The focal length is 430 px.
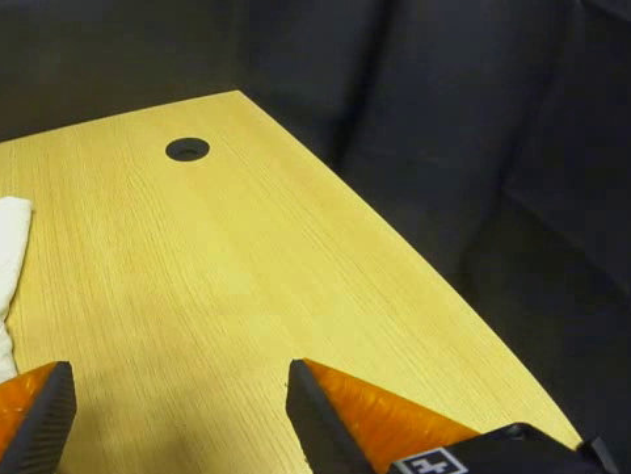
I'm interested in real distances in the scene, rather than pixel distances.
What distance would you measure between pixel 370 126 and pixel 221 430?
56.7 cm

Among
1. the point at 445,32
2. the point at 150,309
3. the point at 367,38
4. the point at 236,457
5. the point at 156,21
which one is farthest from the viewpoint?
the point at 367,38

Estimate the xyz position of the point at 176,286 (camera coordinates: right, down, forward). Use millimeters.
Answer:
(-113, 49, 334)

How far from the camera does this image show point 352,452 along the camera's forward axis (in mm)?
97

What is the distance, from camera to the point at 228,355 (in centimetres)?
29.6

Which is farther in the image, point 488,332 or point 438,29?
point 438,29

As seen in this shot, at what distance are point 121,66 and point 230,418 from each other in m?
0.49

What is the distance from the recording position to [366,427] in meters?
0.11

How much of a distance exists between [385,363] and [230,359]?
0.12m

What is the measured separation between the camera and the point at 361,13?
0.57 meters

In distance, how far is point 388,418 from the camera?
0.373ft

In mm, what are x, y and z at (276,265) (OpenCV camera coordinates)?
(-34, 28, 367)

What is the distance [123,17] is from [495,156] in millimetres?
582

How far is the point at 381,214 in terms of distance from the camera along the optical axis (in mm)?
749

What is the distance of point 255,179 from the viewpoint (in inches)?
18.03

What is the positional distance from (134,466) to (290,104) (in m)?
0.61

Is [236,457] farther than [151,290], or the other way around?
[151,290]

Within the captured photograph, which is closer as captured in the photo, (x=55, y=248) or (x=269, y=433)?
(x=269, y=433)

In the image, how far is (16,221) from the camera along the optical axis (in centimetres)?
33.4

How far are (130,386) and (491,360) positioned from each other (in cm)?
28.1

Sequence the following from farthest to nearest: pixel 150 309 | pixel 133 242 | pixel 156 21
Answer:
pixel 156 21 → pixel 133 242 → pixel 150 309

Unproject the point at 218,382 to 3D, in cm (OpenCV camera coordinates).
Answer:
(-6.1, 11.8, 27.7)

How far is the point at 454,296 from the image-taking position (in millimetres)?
364
